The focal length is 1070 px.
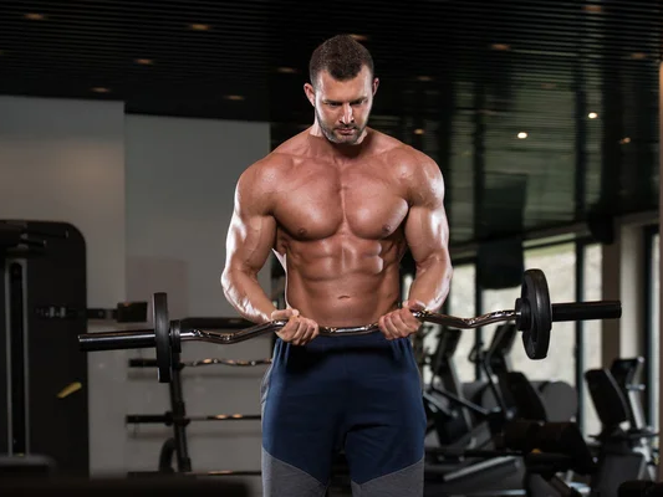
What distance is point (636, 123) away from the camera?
7626mm

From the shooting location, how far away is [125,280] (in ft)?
21.9

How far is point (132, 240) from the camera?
6995 mm

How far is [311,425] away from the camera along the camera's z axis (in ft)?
7.99

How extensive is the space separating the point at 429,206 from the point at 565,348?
11927mm

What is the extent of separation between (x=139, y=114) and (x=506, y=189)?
4.66m

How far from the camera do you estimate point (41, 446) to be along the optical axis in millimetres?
5631

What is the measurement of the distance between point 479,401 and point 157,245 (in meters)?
5.33

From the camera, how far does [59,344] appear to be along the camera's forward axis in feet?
18.9

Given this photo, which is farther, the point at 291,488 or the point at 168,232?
the point at 168,232

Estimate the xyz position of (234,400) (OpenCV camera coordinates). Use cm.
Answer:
(-63, 99, 699)

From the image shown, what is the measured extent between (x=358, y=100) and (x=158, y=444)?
497 cm

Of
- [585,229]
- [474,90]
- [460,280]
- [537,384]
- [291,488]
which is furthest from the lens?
[460,280]

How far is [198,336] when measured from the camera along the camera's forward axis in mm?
2157

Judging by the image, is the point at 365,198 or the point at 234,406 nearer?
the point at 365,198

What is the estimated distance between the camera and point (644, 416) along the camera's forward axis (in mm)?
11983

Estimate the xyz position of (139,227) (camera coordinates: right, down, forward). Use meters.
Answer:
(-1.26, -0.13, 7.02)

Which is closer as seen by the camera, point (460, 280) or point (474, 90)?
point (474, 90)

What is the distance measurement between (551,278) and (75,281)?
9.58 metres

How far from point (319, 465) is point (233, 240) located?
563 millimetres

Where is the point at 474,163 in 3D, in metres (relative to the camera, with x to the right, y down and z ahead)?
(1.23, -0.73, 9.20)

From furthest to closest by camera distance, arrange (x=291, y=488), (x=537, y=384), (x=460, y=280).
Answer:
(x=460, y=280) > (x=537, y=384) > (x=291, y=488)

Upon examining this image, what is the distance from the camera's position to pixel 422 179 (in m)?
2.54
